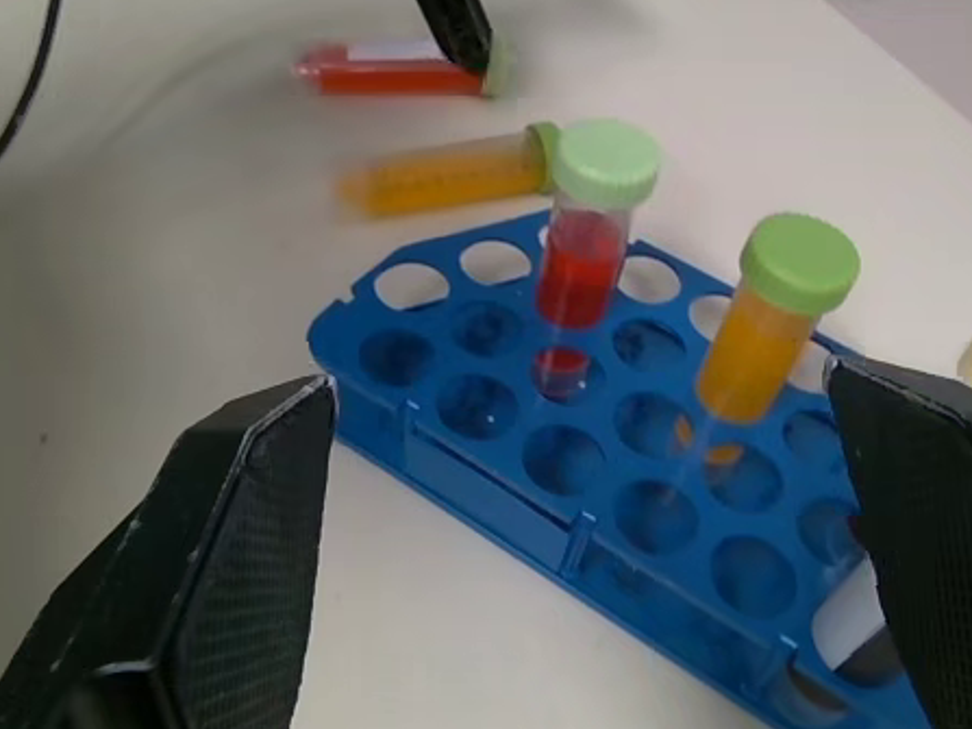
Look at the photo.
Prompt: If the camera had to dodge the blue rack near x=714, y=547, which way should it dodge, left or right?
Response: left

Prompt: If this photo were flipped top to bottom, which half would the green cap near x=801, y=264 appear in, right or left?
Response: right

